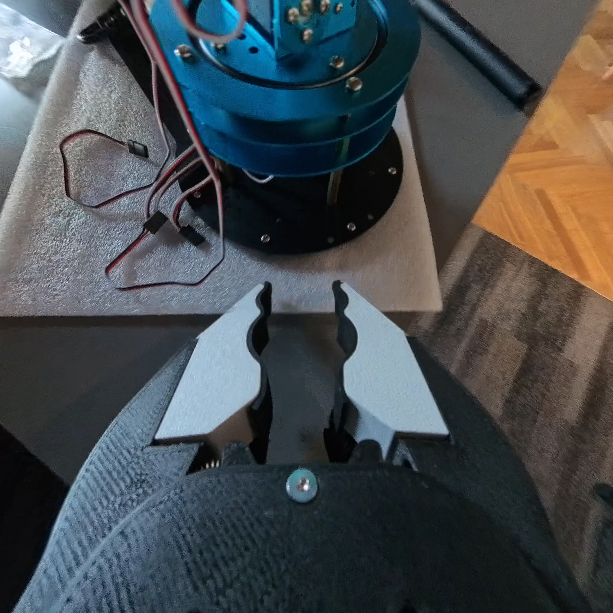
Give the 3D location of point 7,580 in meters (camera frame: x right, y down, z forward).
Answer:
(-0.184, 0.168, 0.158)

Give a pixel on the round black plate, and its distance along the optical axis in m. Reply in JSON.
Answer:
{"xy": [331, 215], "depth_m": 0.168}

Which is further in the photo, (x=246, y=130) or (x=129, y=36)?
(x=129, y=36)

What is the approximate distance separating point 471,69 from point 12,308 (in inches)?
15.64

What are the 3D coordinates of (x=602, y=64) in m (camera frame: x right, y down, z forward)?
(2.176, -1.784, 1.892)

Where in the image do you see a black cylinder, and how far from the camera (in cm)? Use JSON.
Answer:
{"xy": [481, 56], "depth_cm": 22.6}

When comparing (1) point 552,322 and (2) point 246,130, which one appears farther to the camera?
(1) point 552,322

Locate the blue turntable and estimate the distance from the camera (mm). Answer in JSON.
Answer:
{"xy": [282, 109], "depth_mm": 100}

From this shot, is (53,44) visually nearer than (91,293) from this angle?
No

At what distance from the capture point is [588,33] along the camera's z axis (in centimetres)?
199.3

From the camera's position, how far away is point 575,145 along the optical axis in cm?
163.8

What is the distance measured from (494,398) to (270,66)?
145.0 centimetres

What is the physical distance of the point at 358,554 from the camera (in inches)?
1.65

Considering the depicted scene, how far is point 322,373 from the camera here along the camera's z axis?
5.91 inches

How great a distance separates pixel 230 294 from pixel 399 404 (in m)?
0.118

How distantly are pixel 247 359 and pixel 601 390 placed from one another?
1818mm

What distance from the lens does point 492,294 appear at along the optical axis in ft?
4.262

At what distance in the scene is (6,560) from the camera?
0.158 metres

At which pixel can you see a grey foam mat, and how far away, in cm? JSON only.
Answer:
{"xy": [66, 252], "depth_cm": 16.2}

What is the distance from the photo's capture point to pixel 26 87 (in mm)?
201

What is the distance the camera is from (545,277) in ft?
4.417
